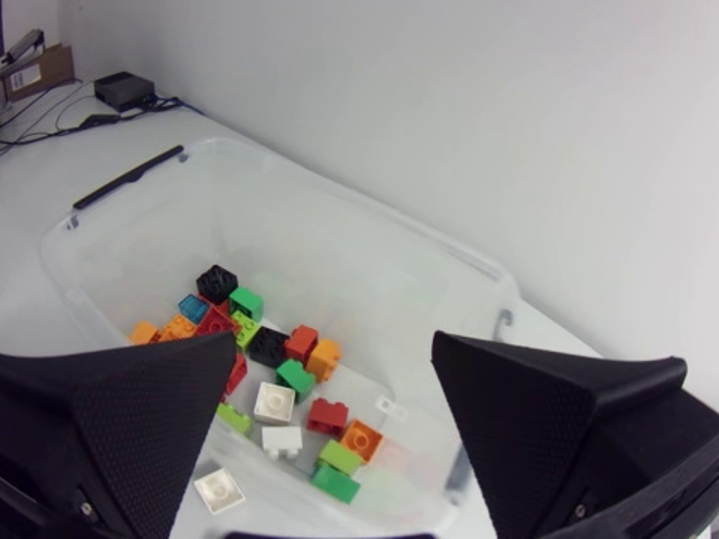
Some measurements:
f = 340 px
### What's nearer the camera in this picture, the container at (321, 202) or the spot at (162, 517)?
the spot at (162, 517)

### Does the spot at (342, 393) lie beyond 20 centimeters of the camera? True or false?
true

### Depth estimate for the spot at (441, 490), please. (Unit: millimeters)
128 millimeters

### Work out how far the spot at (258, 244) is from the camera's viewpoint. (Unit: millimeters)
304 millimeters

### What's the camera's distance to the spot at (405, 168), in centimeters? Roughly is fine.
49 centimeters

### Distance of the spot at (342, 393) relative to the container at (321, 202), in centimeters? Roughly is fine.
18 centimeters

